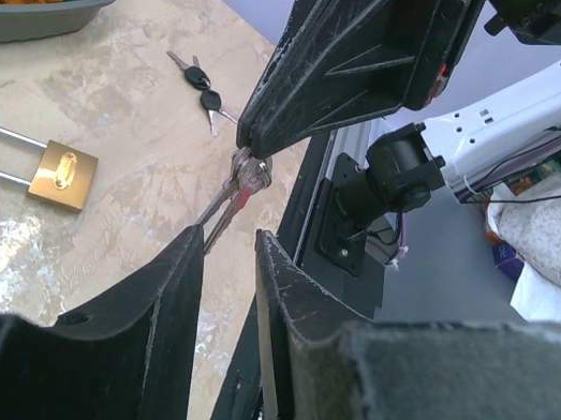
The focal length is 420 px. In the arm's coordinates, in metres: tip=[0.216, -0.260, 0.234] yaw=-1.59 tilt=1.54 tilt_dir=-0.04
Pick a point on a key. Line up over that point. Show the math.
Key: at (247, 175)
Where the gripper would land: (70, 372)
Error right in the image ≈ -0.001 m
Error up in the image ≈ 0.018 m
Image right, in the arm's axes = (cos(yaw), sin(yaw)) = (cos(-1.59), sin(-1.59)) = (-0.019, -1.000)
Image up, in the arm's axes = (-sin(yaw), cos(yaw)) = (1.000, -0.019)
Move = error right × image right + error up × image up = -0.001 × (-0.019, -1.000) + 0.018 × (1.000, -0.019) = (0.018, 0.001) m
New position = tip + move = (0.216, -0.260) + (0.018, 0.001) = (0.234, -0.259) m
Length of the move = √(0.018² + 0.001²) = 0.018 m
Lined up before moving (within 0.02 m)? 0.018 < 0.02, so yes
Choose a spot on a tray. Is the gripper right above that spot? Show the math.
Tray: at (9, 17)
Where the gripper would land: (70, 372)
Error right in the image ≈ -0.137 m
Error up in the image ≈ 0.255 m
Image right, in the arm's axes = (cos(yaw), sin(yaw)) = (cos(-1.59), sin(-1.59)) = (-0.019, -1.000)
Image up, in the arm's axes = (-sin(yaw), cos(yaw)) = (1.000, -0.019)
Move = error right × image right + error up × image up = -0.137 × (-0.019, -1.000) + 0.255 × (1.000, -0.019) = (0.258, 0.132) m
New position = tip + move = (0.216, -0.260) + (0.258, 0.132) = (0.474, -0.128) m
Length of the move = √(0.258² + 0.132²) = 0.290 m
Lined up (within 0.02 m)? 0.290 ≥ 0.02, so no
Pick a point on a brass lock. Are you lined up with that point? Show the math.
Brass lock: at (52, 173)
Where the gripper would land: (70, 372)
Error right in the image ≈ -0.058 m
Error up in the image ≈ 0.145 m
Image right, in the arm's axes = (cos(yaw), sin(yaw)) = (cos(-1.59), sin(-1.59)) = (-0.019, -1.000)
Image up, in the arm's axes = (-sin(yaw), cos(yaw)) = (1.000, -0.019)
Move = error right × image right + error up × image up = -0.058 × (-0.019, -1.000) + 0.145 × (1.000, -0.019) = (0.146, 0.055) m
New position = tip + move = (0.216, -0.260) + (0.146, 0.055) = (0.362, -0.205) m
Length of the move = √(0.146² + 0.055²) = 0.156 m
Lined up (within 0.02 m)? 0.156 ≥ 0.02, so no
